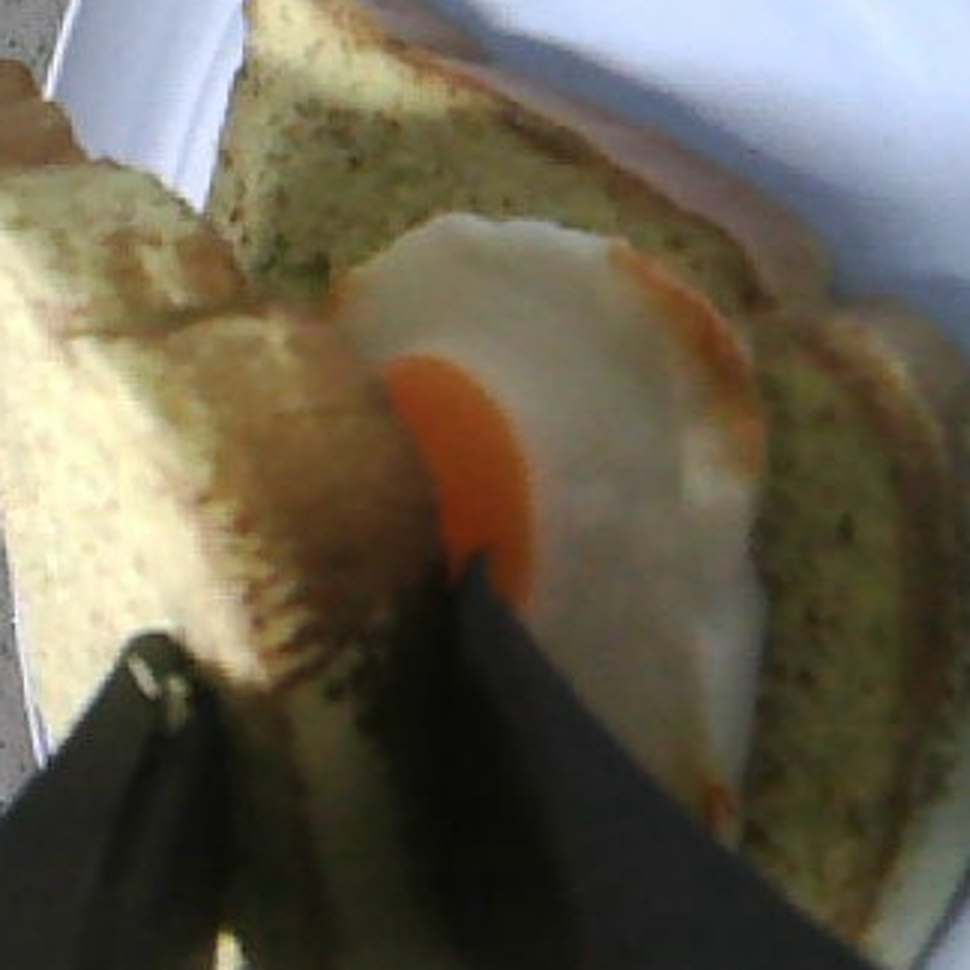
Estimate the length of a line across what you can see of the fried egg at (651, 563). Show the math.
True span ≈ 6.0 cm
Endpoints: (488, 219), (745, 760)
Span in pixels = sqrt((745 - 488)^2 + (760 - 219)^2) = 599 px
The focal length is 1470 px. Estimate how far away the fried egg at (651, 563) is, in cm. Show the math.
Depth = focal length * true span / span in pixels = 1470 * 6.0 / 599 = 14.7 cm
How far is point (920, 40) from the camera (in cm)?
14.9
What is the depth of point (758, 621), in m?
0.141
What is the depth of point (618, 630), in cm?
14.2
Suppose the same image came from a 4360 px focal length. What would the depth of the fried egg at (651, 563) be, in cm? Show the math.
Depth = focal length * true span / span in pixels = 4360 * 6.0 / 599 = 43.7 cm
